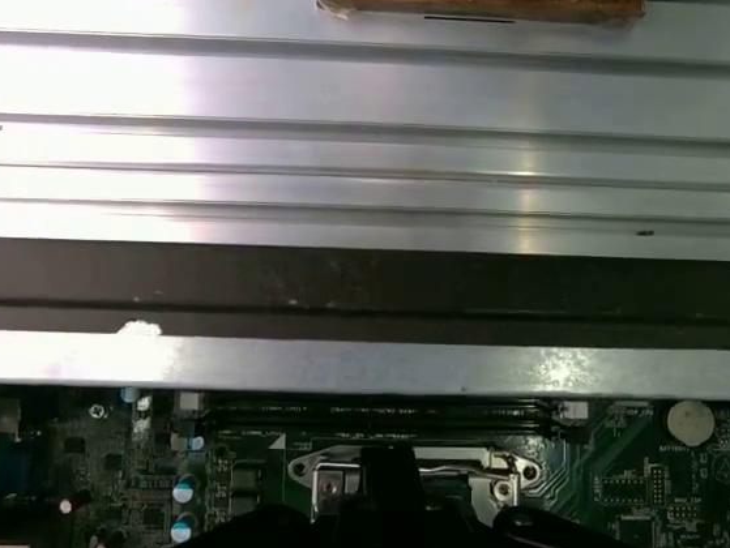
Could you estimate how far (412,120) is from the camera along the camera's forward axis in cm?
24.8

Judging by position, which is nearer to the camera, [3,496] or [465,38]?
[3,496]

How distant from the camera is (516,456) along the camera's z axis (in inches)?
8.40

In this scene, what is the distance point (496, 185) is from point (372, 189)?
61mm

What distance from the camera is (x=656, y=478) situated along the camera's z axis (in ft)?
0.71

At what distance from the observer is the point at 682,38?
0.839 feet

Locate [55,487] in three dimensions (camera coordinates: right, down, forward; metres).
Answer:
(-0.123, 0.085, 0.204)

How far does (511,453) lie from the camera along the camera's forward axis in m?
0.21

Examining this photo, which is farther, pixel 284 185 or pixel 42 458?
pixel 284 185

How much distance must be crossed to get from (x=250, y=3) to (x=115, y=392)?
0.19 metres

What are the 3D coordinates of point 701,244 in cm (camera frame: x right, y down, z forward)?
(16.8, -1.5, 25.8)

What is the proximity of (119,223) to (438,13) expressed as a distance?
0.600 feet

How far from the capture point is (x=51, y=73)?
0.24 m

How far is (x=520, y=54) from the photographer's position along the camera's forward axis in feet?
0.82

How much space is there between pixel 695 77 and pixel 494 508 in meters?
0.23

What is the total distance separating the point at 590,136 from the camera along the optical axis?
0.25 metres

